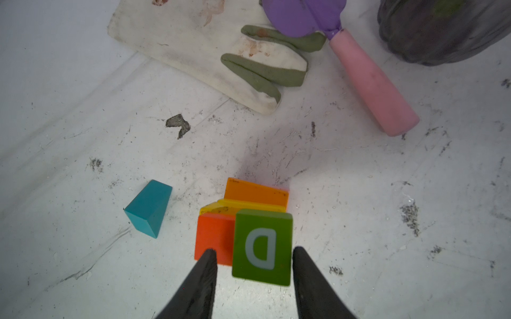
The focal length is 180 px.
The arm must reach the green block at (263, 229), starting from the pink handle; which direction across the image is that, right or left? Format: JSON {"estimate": "left"}
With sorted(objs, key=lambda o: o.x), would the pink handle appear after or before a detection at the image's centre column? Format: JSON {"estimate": "after"}
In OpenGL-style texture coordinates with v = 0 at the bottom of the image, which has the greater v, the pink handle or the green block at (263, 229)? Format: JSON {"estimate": "the pink handle"}
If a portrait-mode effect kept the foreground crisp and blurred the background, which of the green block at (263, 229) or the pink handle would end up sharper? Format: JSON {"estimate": "the green block"}
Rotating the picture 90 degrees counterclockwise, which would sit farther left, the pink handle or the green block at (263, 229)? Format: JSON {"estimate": "the pink handle"}
